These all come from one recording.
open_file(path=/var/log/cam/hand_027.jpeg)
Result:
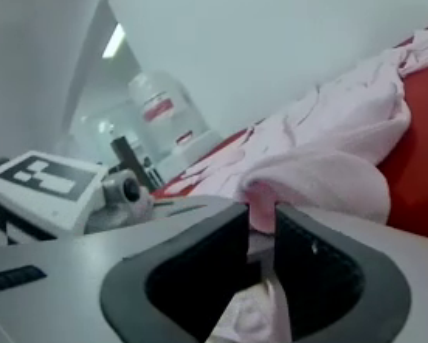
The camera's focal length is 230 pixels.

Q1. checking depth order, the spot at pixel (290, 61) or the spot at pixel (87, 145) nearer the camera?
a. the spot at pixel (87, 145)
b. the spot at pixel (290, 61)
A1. b

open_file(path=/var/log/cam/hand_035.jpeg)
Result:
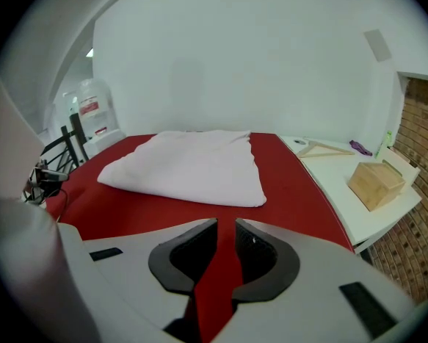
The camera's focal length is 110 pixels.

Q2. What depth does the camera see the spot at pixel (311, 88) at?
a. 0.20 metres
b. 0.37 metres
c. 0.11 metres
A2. b

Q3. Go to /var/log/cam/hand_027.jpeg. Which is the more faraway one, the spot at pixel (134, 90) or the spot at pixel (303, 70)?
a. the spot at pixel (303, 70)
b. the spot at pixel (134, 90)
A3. b

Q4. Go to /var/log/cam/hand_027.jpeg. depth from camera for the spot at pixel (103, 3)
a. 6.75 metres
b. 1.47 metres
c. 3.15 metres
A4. b

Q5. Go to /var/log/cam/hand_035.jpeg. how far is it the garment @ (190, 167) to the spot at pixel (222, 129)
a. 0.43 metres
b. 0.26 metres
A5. a

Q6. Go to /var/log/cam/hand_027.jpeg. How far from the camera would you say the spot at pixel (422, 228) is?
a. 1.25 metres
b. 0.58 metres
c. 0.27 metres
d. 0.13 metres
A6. d

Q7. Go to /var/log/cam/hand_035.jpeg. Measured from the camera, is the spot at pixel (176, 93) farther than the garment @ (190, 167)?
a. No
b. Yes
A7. b

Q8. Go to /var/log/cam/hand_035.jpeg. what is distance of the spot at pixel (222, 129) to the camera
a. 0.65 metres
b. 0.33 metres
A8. a

